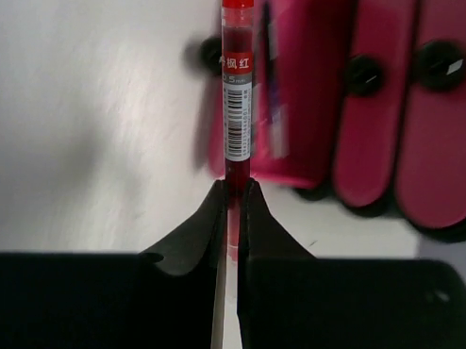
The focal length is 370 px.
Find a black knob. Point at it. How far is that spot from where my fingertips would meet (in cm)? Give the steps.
Where the fingertips would meet: pixel (238, 190), depth ≈ 14.9 cm
Black knob: pixel (441, 70), depth ≈ 19.9 cm
Forward = object depth - fingertip depth = 19.9 - 14.9 = 5.0 cm
Right of the fingertips ≈ 10.8 cm
Down from the fingertips ≈ -5.9 cm
Distance = sqrt(forward^2 + right^2 + down^2) = sqrt(5.0^2 + 10.8^2 + (-5.9)^2) = 13.3 cm
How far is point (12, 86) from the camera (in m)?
0.229
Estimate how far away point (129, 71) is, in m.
0.265
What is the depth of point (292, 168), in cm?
31.8
